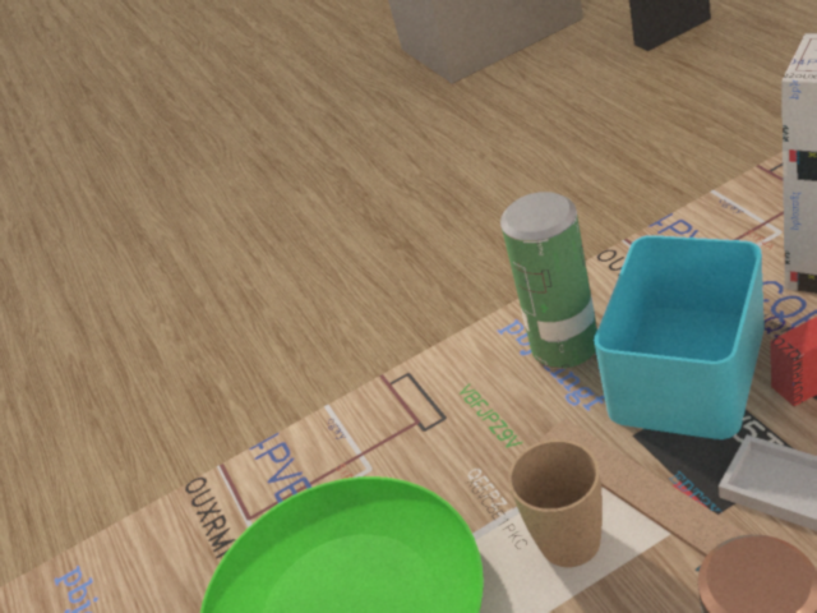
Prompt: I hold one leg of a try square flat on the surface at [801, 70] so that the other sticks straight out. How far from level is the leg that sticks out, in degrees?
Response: 90 deg

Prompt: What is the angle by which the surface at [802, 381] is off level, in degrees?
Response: 90 deg

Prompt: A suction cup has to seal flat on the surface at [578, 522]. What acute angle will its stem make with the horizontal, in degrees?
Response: 4 deg

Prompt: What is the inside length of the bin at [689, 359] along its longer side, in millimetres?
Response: 118 millimeters

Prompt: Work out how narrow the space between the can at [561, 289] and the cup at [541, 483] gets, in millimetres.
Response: 124 millimeters

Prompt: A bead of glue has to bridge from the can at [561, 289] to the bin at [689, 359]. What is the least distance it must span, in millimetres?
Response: 22 millimeters

